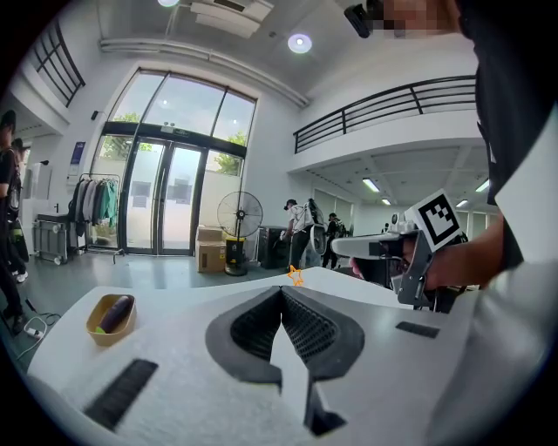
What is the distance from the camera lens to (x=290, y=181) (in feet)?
12.589

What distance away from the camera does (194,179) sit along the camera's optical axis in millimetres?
2622

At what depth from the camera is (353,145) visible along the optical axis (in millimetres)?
2131

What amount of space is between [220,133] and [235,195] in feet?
6.291

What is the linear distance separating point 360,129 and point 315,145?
1163mm

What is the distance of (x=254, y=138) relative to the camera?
3.045m

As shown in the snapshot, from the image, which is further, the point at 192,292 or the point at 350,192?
the point at 350,192

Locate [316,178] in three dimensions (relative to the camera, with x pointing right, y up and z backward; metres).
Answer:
(1.324, 1.549, -4.498)

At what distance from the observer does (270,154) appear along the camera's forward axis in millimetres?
3366

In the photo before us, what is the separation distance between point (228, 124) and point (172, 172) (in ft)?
6.225

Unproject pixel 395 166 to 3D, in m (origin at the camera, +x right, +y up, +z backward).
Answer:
(2.898, 1.361, -2.507)

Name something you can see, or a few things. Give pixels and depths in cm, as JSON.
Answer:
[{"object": "star", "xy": [294, 276], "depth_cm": 71.3}]

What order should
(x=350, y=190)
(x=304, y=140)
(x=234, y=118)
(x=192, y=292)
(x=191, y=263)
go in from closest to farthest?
1. (x=192, y=292)
2. (x=191, y=263)
3. (x=234, y=118)
4. (x=304, y=140)
5. (x=350, y=190)

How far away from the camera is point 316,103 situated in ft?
10.378

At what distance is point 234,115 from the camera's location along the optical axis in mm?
2913

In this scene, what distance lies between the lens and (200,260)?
2.038m

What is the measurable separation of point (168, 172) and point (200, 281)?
2.381 metres

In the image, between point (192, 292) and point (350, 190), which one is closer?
point (192, 292)
